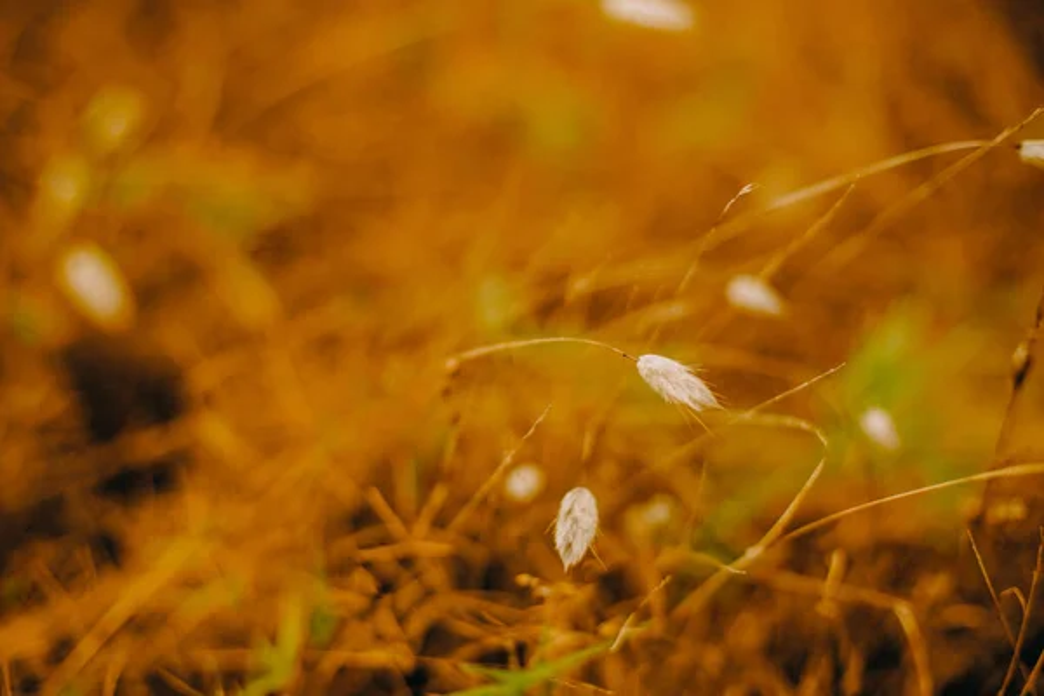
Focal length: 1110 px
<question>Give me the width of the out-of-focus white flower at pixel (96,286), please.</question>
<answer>The out-of-focus white flower at pixel (96,286): about 1.5 cm.</answer>
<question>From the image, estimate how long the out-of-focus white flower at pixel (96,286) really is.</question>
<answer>Probably 2.6 cm.</answer>
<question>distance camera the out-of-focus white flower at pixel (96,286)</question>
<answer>Roughly 29.6 cm from the viewpoint.</answer>
